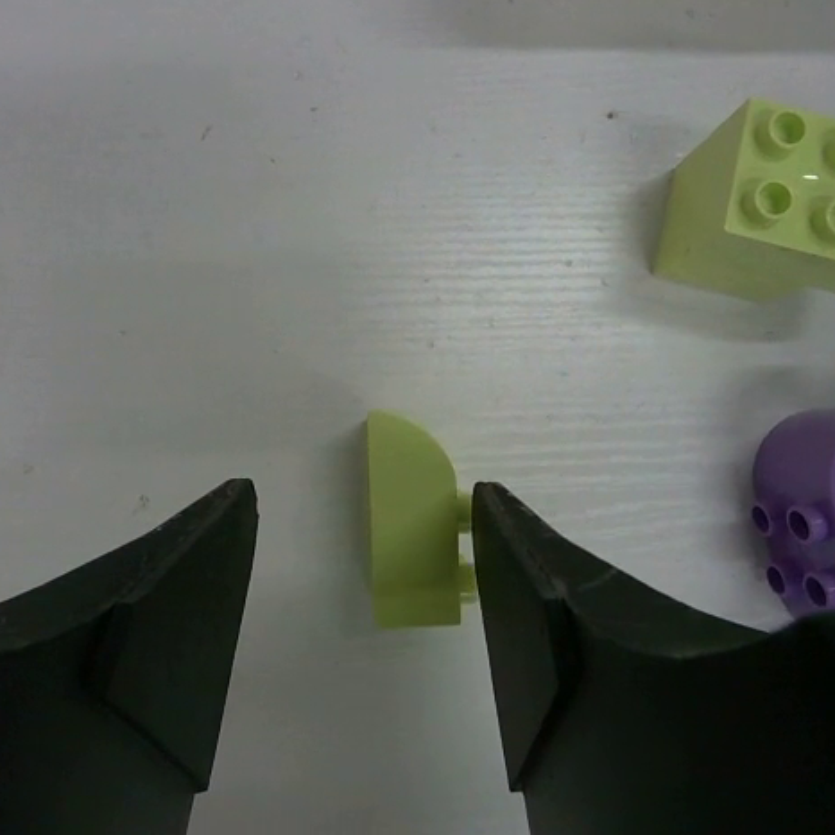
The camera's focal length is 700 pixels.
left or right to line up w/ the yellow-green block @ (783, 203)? right
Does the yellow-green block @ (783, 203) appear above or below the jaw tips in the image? above
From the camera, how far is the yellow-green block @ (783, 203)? 15.0 centimetres
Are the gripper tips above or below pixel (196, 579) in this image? above
